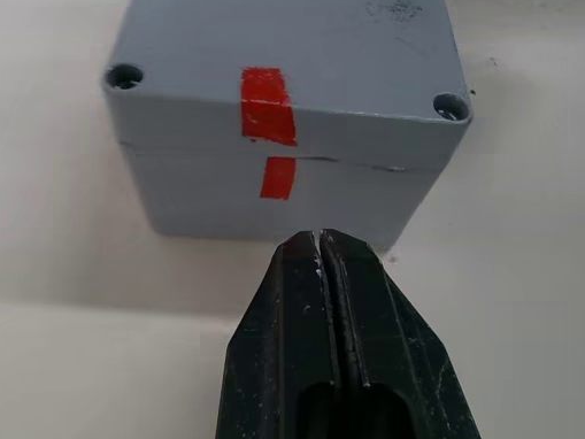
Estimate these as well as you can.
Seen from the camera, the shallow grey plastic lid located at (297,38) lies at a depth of 10.5 cm.
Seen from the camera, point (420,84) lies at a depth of 10.1 cm.
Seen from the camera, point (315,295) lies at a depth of 7.1 cm.
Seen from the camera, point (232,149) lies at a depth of 10.3 cm.
